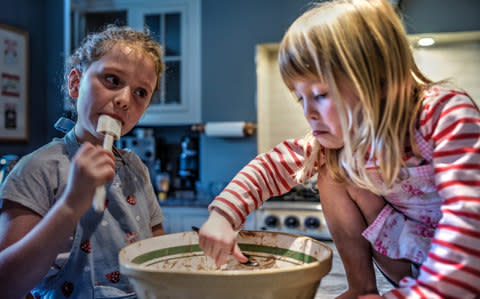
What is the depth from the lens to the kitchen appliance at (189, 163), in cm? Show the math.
Opposite edges: (189, 136), (187, 189)
True span parallel to the image plane ≈ 37.0 cm
Span in pixels = √((189 − 187)² + (189 − 136)²) = 53 px
Focal length ≈ 410 px
Depth = focal length × true span ÷ span in pixels = 410 × 37.0 ÷ 53 = 286.2 cm
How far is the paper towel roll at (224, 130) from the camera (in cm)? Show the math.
Opposite edges: (204, 129), (244, 129)
True span parallel to the image plane ≈ 25.3 cm
Span in pixels = 244 − 204 = 40 px
Depth = focal length × true span ÷ span in pixels = 410 × 25.3 ÷ 40 = 259.3 cm
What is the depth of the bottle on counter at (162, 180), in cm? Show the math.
Opposite edges: (160, 160), (160, 202)
True span parallel to the image plane ≈ 28.0 cm
Span in pixels = 202 − 160 = 42 px
Depth = focal length × true span ÷ span in pixels = 410 × 28.0 ÷ 42 = 273.3 cm
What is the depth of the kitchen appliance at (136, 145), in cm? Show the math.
Opposite edges: (152, 129), (152, 178)
True span parallel to the image plane ≈ 34.6 cm
Span in pixels = 178 − 129 = 49 px
Depth = focal length × true span ÷ span in pixels = 410 × 34.6 ÷ 49 = 289.5 cm
